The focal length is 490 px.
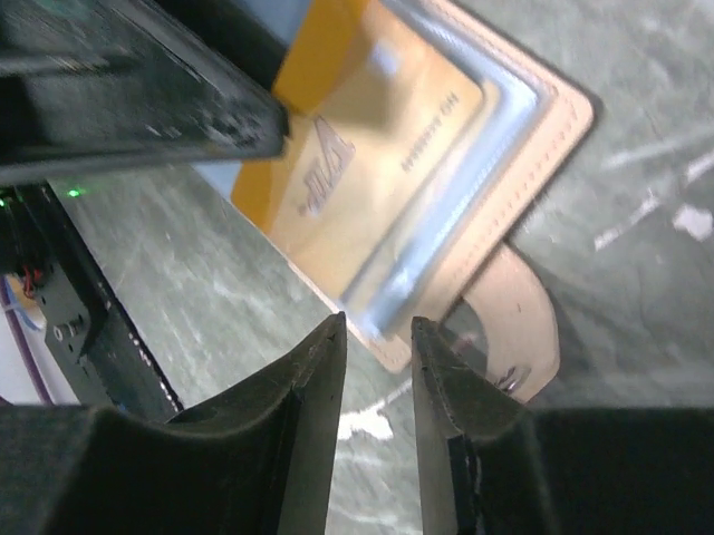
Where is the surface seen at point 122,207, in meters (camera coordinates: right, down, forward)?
(-0.124, -0.032, 0.265)

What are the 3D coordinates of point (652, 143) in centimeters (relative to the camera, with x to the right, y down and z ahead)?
(6.5, -2.7, 10.1)

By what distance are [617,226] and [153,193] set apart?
208 mm

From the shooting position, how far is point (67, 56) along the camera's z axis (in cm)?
11.4

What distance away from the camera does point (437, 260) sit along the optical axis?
139mm

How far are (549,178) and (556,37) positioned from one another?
0.107 feet

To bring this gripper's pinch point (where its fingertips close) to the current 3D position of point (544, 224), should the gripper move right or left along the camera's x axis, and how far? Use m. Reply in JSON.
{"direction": "right", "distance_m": 0.042}

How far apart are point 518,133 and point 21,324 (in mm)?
454

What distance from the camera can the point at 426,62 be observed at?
0.125 m

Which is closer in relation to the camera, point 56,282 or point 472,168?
point 472,168

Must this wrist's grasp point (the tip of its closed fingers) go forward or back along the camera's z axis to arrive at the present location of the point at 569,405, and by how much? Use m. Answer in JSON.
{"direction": "back", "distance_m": 0.020}

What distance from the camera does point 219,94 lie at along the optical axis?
114mm

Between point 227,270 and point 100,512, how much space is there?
0.187 meters

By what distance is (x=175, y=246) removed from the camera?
241mm

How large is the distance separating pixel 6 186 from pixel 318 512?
32.7 cm

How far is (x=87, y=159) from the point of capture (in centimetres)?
11.9

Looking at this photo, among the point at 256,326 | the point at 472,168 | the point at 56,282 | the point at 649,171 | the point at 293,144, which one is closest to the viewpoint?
the point at 649,171

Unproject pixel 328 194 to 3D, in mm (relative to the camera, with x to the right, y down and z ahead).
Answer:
(-9, -23, 156)

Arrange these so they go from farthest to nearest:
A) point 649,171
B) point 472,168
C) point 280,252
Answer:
point 280,252
point 472,168
point 649,171

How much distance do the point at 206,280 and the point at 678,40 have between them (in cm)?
20.0

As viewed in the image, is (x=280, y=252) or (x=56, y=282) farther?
(x=56, y=282)

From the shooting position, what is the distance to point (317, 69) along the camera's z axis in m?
0.143

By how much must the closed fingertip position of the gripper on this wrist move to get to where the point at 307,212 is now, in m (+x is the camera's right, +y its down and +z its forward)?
(-0.023, -0.036, 0.015)

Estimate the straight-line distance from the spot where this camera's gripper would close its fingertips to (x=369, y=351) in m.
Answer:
0.026

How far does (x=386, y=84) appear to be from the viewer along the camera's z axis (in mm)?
133

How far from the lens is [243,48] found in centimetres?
14.8

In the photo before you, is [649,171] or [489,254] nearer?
[649,171]
